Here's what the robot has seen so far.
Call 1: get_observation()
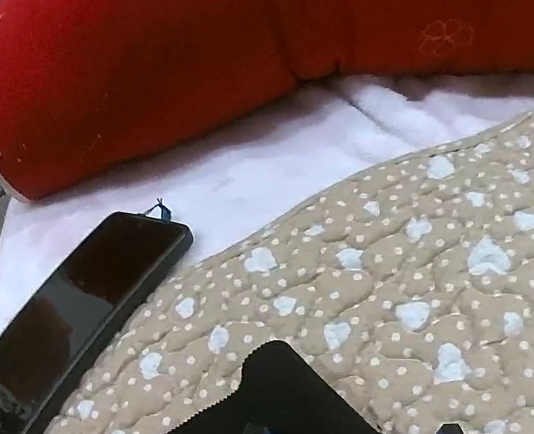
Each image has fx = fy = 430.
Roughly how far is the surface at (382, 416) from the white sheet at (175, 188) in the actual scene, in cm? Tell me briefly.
19.3 cm or so.
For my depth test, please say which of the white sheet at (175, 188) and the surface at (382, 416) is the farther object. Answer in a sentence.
The white sheet at (175, 188) is more distant.
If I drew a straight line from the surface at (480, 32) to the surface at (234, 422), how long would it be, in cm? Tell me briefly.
About 26.2 cm, straight-line.
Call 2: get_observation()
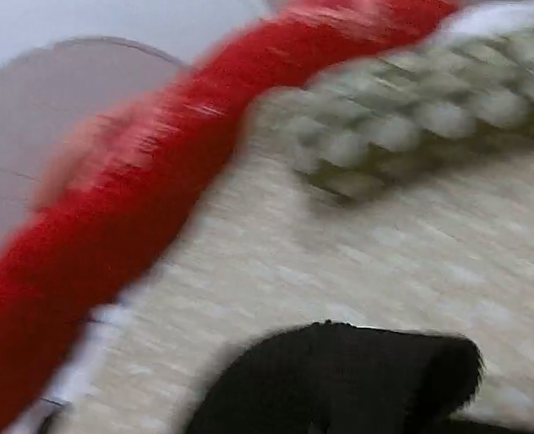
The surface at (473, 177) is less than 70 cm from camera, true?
Yes
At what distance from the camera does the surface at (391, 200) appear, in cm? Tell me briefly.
39.7 cm from the camera.
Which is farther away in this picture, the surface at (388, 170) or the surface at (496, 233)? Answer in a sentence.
I'd go with the surface at (388, 170).
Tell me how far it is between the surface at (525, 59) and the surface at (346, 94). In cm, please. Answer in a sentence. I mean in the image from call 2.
My estimate is 17.1 cm.
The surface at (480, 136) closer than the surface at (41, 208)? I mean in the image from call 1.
Yes
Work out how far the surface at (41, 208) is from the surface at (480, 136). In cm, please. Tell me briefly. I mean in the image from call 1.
~29.5 cm
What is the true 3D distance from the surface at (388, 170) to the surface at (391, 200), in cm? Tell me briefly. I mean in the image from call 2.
Roughly 3.1 cm.
